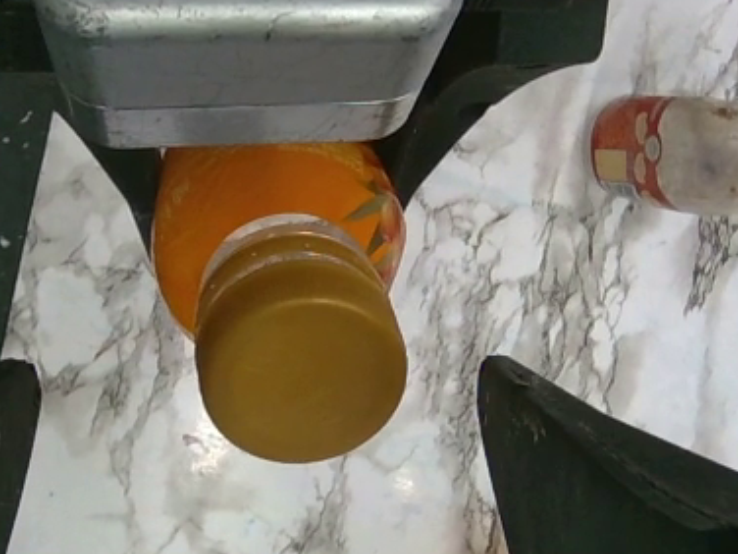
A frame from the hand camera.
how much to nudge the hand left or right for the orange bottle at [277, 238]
0.5 centimetres right to line up with the orange bottle at [277, 238].
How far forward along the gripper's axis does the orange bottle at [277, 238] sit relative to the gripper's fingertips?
Around 2.2 centimetres forward.
